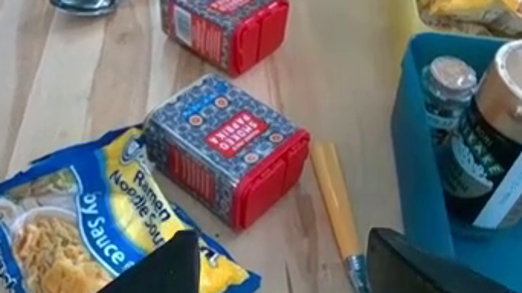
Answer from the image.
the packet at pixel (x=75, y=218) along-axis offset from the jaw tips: 14.8 centimeters.
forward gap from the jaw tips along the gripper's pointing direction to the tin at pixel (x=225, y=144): 18.3 centimeters.
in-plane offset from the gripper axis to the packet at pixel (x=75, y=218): Left: 10.4 centimeters, then down: 6.2 centimeters.
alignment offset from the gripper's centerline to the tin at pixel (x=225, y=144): Left: 2.4 centimeters, then down: 3.0 centimeters.
